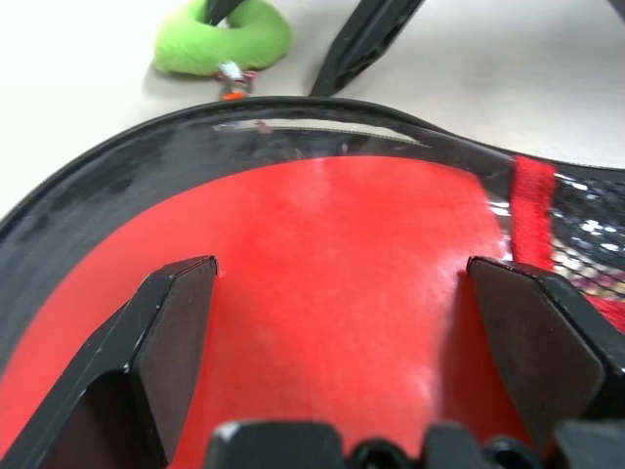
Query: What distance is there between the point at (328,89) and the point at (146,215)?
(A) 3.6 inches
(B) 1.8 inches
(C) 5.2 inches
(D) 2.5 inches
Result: A
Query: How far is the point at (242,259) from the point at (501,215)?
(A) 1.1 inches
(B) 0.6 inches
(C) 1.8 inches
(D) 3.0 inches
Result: D
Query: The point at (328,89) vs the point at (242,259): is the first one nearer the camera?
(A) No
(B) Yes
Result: A
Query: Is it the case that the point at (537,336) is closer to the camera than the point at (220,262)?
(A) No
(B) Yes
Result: B
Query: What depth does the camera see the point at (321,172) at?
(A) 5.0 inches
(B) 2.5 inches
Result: A
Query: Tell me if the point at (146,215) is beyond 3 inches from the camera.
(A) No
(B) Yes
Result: B
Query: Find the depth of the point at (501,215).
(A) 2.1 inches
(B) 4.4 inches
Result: B
